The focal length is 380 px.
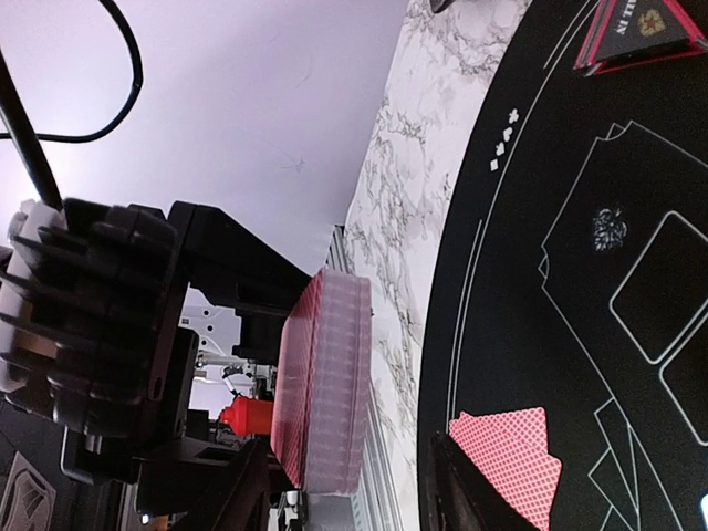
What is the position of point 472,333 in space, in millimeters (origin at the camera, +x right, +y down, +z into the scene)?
(77, 43, 219)

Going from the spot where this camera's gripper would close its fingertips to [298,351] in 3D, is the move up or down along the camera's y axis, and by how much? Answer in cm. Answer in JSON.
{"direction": "up", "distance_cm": 2.2}

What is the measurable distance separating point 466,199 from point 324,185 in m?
0.404

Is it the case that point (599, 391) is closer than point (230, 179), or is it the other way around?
point (599, 391)

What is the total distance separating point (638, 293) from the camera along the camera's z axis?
11.0 cm

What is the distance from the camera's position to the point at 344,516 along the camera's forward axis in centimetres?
41.0

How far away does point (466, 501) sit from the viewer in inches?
2.49

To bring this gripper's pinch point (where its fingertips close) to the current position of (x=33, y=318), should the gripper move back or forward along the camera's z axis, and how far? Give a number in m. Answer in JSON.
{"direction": "back", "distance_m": 0.055}

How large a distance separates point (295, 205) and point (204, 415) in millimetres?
3324

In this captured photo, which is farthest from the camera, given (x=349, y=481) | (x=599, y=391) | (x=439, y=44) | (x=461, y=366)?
(x=439, y=44)

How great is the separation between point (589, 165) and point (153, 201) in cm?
65.3

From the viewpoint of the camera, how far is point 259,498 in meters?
0.082

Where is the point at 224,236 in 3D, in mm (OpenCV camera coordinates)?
(-43, -9, 131)

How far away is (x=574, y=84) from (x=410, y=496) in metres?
0.297

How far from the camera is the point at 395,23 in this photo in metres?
0.447

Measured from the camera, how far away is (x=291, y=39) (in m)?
0.453

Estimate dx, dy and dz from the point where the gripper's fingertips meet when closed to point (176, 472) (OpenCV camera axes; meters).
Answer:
(-0.054, 0.014, 0.006)

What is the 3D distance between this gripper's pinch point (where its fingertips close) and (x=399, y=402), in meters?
0.235

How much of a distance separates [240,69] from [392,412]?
18.56 inches

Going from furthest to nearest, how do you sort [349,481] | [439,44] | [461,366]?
[439,44], [461,366], [349,481]

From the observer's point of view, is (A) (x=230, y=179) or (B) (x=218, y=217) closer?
(B) (x=218, y=217)

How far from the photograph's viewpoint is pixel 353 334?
101 millimetres

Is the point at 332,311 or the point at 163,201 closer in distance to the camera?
the point at 332,311

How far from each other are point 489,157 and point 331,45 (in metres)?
0.353

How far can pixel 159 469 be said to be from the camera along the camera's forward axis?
0.097 m

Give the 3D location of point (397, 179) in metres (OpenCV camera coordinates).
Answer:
(0.055, -0.086, 0.385)

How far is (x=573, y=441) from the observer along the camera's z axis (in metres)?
0.127
